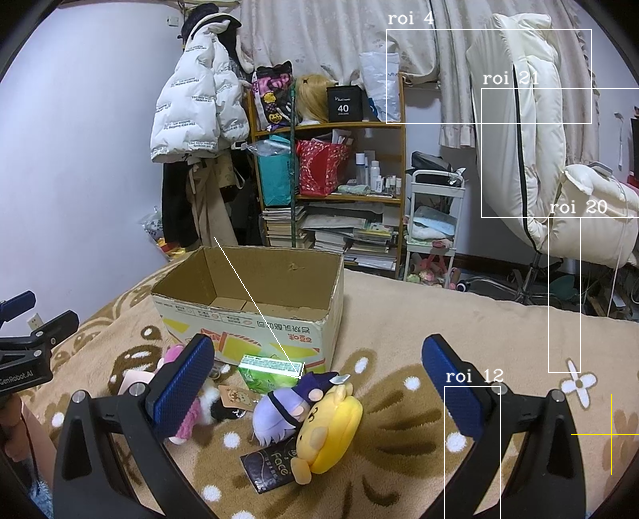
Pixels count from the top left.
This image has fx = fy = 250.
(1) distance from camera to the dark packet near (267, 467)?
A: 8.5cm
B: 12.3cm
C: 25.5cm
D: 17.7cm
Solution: D
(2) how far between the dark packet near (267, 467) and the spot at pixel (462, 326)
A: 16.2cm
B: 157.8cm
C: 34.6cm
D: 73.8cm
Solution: C
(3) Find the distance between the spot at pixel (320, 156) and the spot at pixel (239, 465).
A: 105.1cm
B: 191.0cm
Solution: A
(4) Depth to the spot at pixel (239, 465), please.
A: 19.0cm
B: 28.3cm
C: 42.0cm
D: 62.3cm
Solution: A
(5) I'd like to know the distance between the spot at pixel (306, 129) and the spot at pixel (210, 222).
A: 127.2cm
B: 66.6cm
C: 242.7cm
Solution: B
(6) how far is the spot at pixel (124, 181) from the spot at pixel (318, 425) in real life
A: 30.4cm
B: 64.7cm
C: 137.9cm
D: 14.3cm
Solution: C
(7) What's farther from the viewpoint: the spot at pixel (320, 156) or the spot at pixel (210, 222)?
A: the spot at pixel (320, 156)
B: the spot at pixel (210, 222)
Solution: B
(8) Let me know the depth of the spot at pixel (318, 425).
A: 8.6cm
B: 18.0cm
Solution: B
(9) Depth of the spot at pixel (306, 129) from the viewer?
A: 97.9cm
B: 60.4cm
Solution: A
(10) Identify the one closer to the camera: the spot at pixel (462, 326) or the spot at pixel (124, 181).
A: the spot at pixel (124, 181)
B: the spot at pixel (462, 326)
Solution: B
